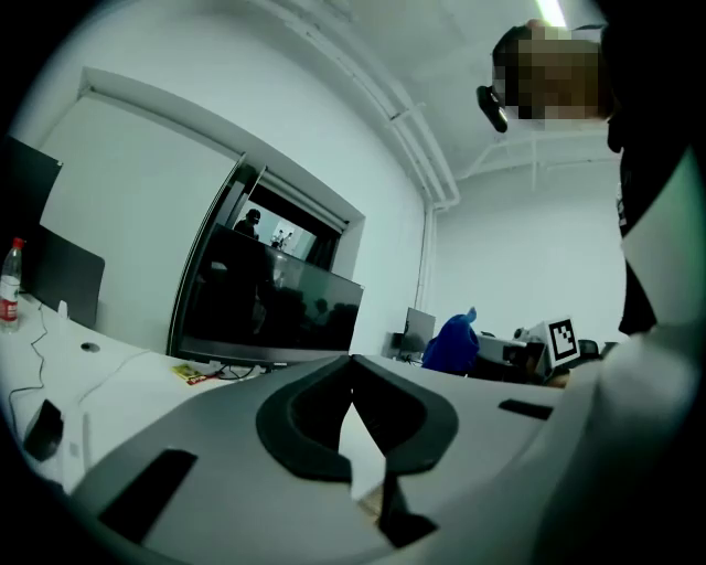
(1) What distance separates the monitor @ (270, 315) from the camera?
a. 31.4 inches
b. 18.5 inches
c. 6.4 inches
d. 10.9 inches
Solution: b. 18.5 inches
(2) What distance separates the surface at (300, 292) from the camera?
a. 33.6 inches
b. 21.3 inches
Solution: b. 21.3 inches
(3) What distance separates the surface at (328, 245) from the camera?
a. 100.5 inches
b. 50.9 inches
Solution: b. 50.9 inches
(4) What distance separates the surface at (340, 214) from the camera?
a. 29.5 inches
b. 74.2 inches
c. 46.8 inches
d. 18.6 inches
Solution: c. 46.8 inches
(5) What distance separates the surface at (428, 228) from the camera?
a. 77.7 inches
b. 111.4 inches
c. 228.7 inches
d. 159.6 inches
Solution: a. 77.7 inches
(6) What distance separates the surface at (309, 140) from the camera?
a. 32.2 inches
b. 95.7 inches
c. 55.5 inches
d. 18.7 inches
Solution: a. 32.2 inches
